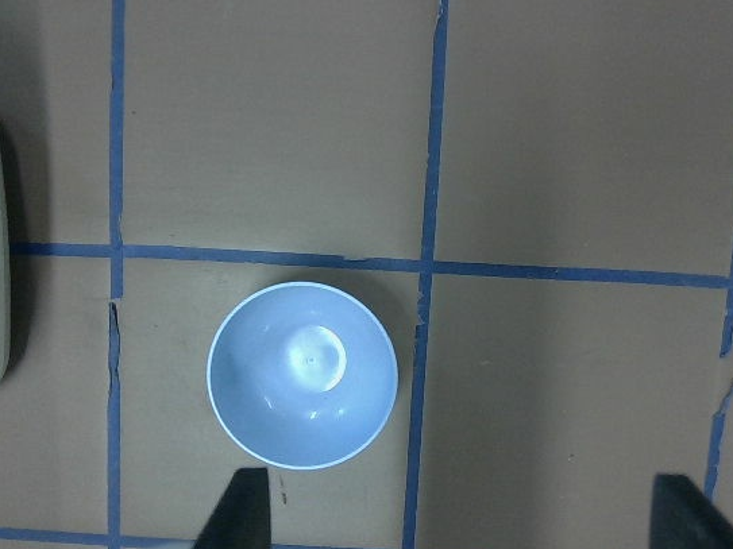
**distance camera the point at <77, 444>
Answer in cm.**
~52.2 centimetres

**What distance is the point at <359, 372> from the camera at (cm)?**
~49.1 centimetres

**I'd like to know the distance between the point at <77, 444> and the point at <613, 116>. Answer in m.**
~0.502 metres

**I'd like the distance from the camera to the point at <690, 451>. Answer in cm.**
~49.6 centimetres

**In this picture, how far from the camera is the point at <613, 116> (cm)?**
~47.3 centimetres

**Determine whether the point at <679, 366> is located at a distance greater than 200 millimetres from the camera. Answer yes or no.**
yes

